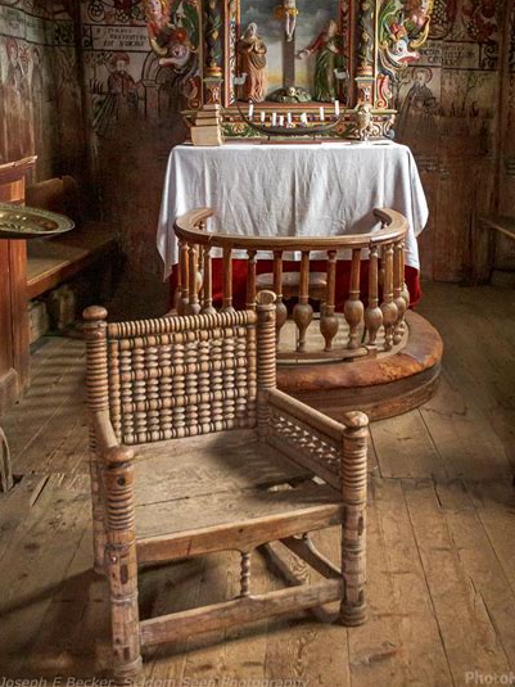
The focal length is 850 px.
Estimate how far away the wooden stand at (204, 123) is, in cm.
612.5
